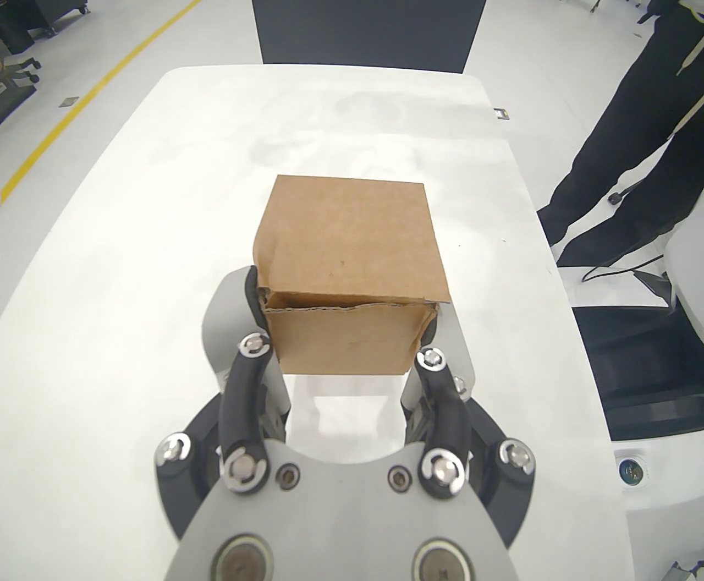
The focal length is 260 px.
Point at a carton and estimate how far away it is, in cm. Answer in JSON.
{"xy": [352, 246], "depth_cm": 11.3}
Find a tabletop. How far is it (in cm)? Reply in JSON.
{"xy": [137, 219], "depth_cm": 30.5}
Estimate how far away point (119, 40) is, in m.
2.145
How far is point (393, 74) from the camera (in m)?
0.461
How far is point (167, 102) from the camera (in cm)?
41.8
